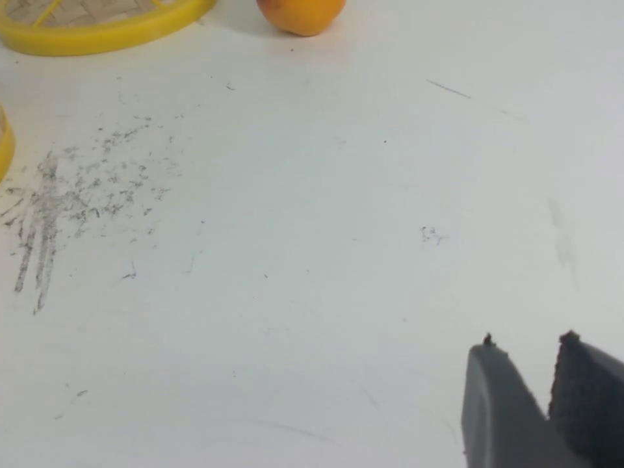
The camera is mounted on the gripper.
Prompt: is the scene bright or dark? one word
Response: Bright

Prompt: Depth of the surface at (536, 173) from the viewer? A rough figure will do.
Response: 33 cm

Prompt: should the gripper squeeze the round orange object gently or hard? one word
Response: Gently

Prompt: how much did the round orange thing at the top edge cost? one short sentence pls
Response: Can't tell its price from a photo.

